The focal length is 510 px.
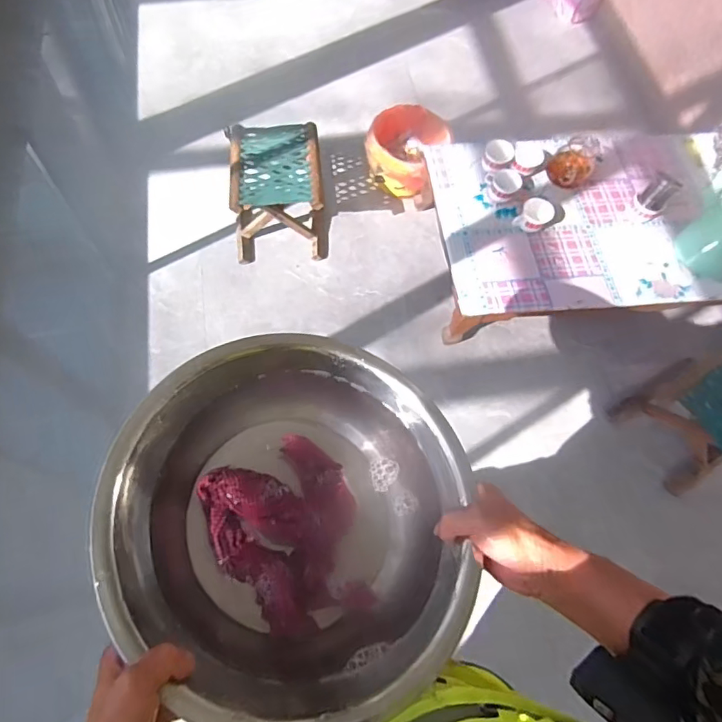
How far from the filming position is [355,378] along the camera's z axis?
54.4 cm

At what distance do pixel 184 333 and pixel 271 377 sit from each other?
974 mm

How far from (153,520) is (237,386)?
15.3cm

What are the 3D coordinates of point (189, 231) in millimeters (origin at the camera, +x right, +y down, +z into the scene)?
(-541, -409, 1505)

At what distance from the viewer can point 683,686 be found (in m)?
0.369

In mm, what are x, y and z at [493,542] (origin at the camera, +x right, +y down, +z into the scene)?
(107, 149, 454)

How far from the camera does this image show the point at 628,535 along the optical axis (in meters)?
1.548

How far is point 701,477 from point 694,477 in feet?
0.049

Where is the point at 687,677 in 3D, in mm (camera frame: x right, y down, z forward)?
(204, 199, 369)

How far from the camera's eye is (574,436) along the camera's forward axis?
1.549m

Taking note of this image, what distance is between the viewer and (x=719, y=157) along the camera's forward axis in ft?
5.277

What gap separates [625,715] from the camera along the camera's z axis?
14.89 inches

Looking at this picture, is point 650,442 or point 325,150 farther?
point 325,150

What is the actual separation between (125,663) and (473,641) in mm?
1013

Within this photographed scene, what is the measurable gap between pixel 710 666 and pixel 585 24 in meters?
2.497

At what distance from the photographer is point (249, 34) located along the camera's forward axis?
1900 mm

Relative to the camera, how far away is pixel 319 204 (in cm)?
133.1

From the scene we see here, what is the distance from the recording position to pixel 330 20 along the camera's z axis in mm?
1973

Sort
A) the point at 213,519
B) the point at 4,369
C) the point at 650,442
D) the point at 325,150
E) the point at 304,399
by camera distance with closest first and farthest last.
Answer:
the point at 213,519 → the point at 304,399 → the point at 650,442 → the point at 325,150 → the point at 4,369

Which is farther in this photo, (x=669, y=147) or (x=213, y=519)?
(x=669, y=147)

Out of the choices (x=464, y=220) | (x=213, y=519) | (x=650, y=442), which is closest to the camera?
(x=213, y=519)

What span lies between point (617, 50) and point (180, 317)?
6.607ft

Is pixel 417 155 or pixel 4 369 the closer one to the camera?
pixel 417 155
